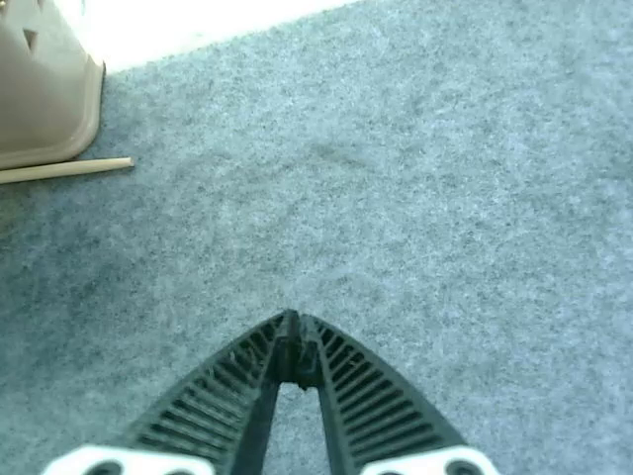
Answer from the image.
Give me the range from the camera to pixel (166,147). 0.204 m.
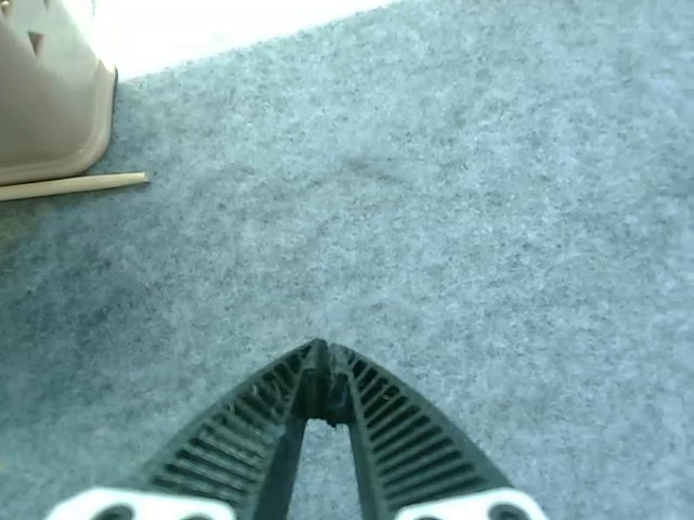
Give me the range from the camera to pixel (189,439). 0.089 m.
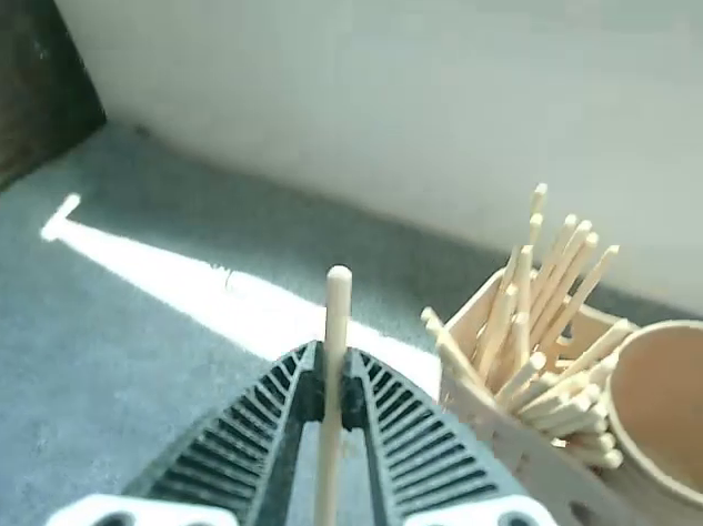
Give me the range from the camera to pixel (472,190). 0.454 m.
